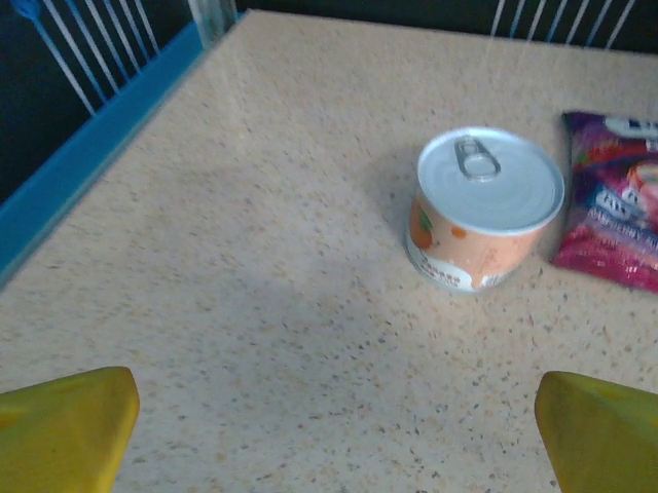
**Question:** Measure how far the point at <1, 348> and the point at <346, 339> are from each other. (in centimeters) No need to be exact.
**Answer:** I get 20 centimetres.

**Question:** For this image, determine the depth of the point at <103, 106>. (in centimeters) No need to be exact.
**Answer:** Around 38 centimetres.

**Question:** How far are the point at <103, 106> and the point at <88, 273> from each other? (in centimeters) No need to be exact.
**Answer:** Around 20 centimetres.

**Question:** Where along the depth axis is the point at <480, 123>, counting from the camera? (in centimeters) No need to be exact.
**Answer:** The depth is 33 centimetres.

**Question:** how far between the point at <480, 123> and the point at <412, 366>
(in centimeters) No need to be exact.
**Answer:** Best guess: 22 centimetres.

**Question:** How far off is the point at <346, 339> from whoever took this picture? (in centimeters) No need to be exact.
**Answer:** Maybe 23 centimetres.

